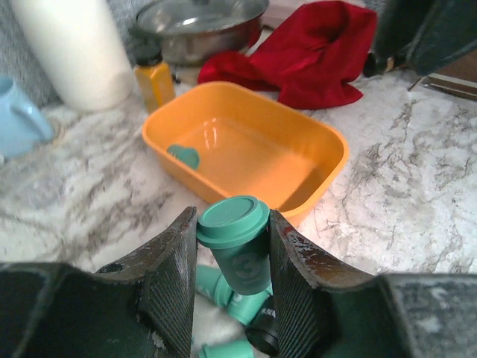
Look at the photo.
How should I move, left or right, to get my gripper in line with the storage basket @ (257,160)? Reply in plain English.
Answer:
Relative to my fingers, the storage basket @ (257,160) is on my right.
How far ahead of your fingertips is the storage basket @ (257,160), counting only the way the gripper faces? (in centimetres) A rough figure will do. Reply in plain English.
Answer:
In the pointing direction, the distance still to close between the jaws and the storage basket @ (257,160) is 20 centimeters.
